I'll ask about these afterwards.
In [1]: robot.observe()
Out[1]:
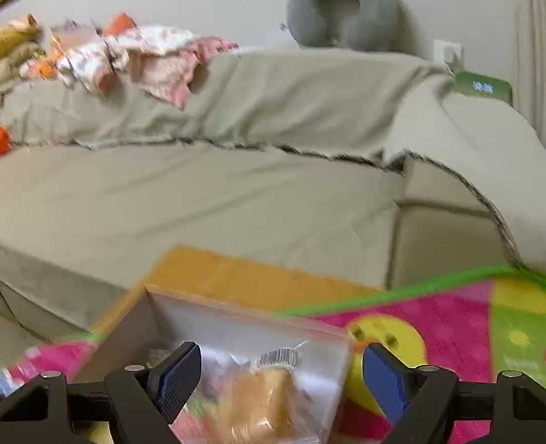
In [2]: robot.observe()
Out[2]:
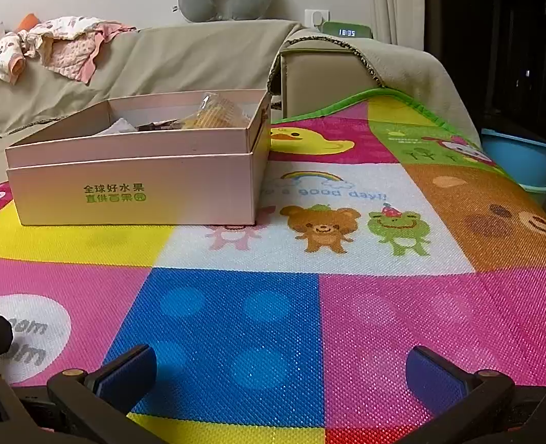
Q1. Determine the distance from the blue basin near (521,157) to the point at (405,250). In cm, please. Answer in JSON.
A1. {"value_cm": 112.1}

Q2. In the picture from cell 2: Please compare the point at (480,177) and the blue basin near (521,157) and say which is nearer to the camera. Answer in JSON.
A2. {"value": "point at (480,177)"}

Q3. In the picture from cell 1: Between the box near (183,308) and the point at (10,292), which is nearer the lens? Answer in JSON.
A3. {"value": "box near (183,308)"}

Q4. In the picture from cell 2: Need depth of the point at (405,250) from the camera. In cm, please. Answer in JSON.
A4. {"value_cm": 24.1}

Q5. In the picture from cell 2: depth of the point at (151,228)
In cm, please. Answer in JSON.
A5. {"value_cm": 27.1}

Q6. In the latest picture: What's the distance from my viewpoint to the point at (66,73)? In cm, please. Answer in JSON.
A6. {"value_cm": 114.7}

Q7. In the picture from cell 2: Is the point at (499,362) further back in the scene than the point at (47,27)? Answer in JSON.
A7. {"value": false}

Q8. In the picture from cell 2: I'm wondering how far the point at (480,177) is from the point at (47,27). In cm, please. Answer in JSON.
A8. {"value_cm": 145.8}

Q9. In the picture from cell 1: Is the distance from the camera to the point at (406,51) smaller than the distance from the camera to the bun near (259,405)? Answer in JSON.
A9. {"value": false}

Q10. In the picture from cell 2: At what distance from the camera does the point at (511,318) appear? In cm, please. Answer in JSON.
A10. {"value_cm": 17.2}

